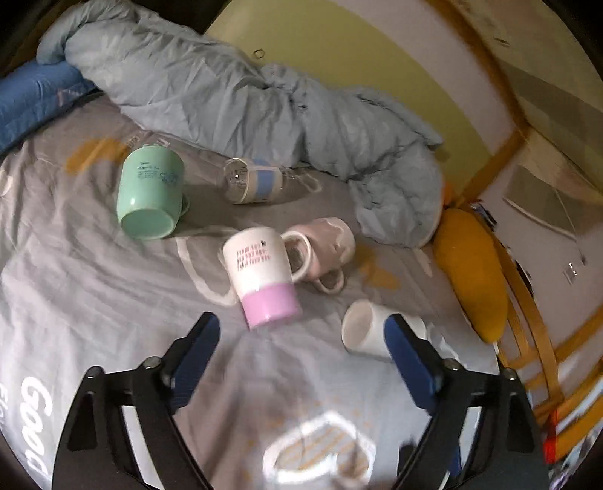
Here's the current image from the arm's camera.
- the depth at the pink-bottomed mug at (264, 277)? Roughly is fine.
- The depth is 24 cm.
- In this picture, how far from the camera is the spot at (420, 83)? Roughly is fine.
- Estimated at 67 cm.
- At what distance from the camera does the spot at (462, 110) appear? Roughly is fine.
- 73 cm or so.
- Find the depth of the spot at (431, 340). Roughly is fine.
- Depth: 42 cm.
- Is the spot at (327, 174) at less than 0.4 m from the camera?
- No.
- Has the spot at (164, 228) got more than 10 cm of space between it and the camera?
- Yes.
